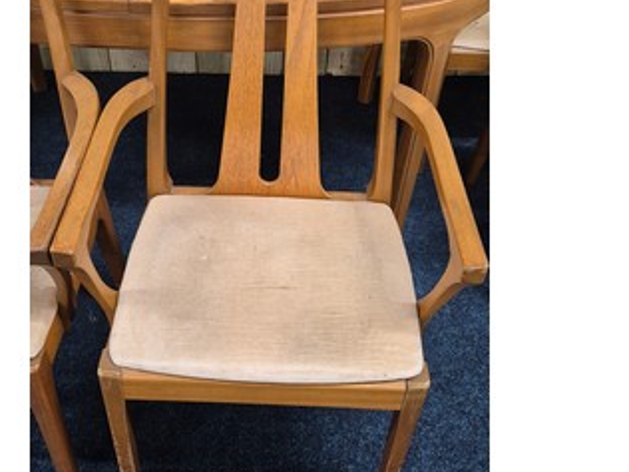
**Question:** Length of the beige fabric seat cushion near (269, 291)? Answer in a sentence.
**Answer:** The object referred to as the beige fabric seat cushion near (269, 291) is roughly 1.5 ft long.

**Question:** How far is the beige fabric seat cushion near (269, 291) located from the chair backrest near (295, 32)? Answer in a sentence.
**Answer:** From the beige fabric seat cushion near (269, 291) to the chair backrest near (295, 32) it is 1.5 ft.

